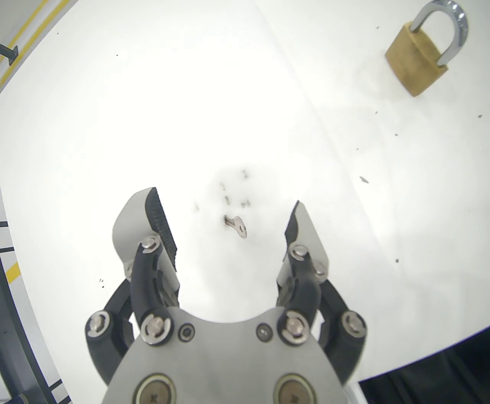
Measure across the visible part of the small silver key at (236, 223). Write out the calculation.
Real span ≈ 2.5 cm
Opposite edges: (226, 215), (246, 232)
Span in the image = √((246 − 226)² + (232 − 215)²) = 26 px
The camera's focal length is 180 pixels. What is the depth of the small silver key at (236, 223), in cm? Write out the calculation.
Depth = focal length × real span / span in the image = 180 × 2.5 / 26 = 17.3 cm
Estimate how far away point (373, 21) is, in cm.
14.3
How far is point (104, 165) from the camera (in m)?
0.215
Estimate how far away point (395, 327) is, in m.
0.140
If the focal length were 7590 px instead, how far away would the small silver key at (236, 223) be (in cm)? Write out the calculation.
Depth = focal length × real span / span in the image = 7590 × 2.5 / 26 = 729.8 cm
